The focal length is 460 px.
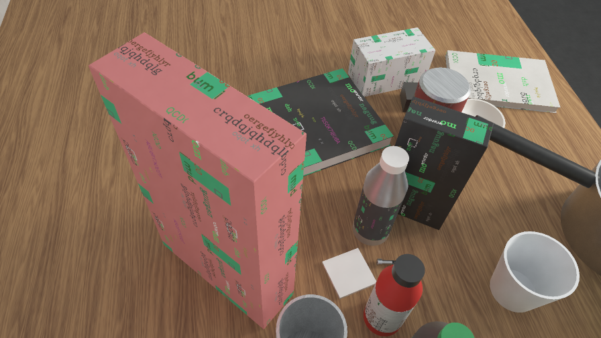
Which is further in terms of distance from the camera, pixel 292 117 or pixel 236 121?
pixel 292 117

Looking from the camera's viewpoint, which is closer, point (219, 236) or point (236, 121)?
point (236, 121)

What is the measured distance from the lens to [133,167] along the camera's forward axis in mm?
467

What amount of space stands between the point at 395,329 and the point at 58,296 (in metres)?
0.409

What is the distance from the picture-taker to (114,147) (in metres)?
0.702

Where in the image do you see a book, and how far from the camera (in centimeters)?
(506,80), 81.0 centimeters

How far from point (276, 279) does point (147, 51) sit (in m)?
0.253

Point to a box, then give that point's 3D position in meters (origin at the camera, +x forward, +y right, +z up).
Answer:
(439, 158), at (0.535, 0.162, 0.012)

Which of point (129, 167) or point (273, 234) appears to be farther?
point (129, 167)

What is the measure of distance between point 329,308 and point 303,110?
355 millimetres

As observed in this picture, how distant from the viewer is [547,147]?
73.9cm

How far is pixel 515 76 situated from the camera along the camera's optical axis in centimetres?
81.8

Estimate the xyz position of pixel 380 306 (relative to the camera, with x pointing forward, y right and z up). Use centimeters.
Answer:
(49.2, 8.6, -14.8)

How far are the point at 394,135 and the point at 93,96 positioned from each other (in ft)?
1.647

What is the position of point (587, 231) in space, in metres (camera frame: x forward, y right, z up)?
(0.597, 0.374, -0.082)

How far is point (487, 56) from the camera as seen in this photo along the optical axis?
2.782ft

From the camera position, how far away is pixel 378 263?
0.597 m

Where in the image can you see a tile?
(349, 273)

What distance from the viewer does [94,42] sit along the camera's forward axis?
846mm

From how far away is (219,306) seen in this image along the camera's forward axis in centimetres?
56.2
